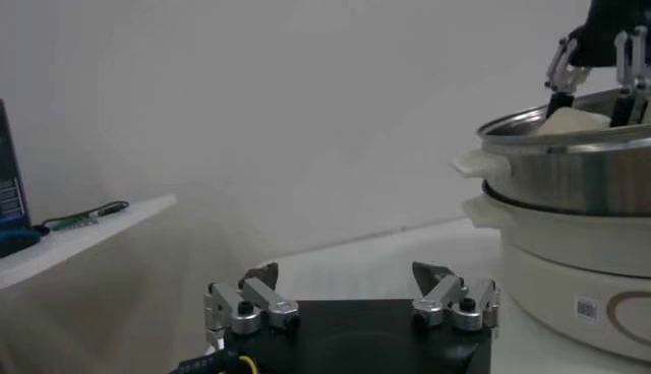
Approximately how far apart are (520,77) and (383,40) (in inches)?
11.12

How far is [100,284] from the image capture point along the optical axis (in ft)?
2.774

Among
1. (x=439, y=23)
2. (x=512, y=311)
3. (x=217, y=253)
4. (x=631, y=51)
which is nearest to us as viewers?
(x=631, y=51)

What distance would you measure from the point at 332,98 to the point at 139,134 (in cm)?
43.7

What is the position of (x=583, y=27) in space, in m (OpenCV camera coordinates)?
(0.266, -0.169, 0.345)

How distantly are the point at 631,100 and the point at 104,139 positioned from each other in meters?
0.903

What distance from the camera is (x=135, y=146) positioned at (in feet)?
2.461

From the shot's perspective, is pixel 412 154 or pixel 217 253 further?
pixel 217 253

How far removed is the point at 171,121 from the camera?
73.0 centimetres

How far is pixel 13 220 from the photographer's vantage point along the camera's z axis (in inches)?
24.18

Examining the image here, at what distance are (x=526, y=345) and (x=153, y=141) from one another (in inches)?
30.32

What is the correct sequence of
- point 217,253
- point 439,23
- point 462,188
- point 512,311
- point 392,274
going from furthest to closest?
point 217,253
point 462,188
point 439,23
point 392,274
point 512,311

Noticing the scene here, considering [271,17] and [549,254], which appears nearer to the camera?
[549,254]

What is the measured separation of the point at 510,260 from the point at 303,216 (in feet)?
1.485

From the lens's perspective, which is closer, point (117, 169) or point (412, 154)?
point (412, 154)

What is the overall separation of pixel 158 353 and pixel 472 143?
3.089 ft

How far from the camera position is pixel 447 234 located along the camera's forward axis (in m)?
0.670

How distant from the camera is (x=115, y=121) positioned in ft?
2.425

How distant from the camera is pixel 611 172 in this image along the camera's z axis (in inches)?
10.49

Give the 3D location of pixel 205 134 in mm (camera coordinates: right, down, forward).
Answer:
(-269, -122, 732)

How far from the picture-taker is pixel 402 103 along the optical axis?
68.7 cm

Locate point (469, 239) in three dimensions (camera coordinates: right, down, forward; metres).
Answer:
(0.265, 0.092, 0.626)

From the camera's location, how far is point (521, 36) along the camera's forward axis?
0.642m
